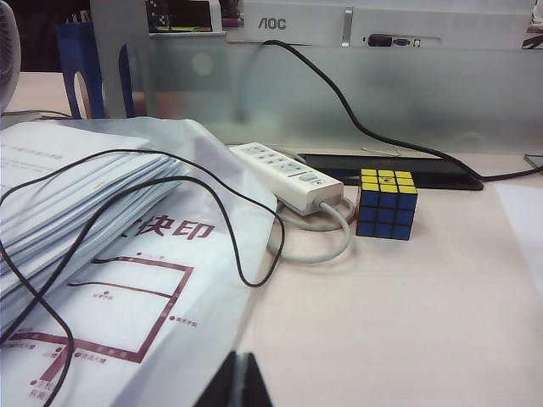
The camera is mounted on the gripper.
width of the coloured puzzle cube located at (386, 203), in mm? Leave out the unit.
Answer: 57
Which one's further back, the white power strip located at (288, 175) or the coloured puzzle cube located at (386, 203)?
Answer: white power strip
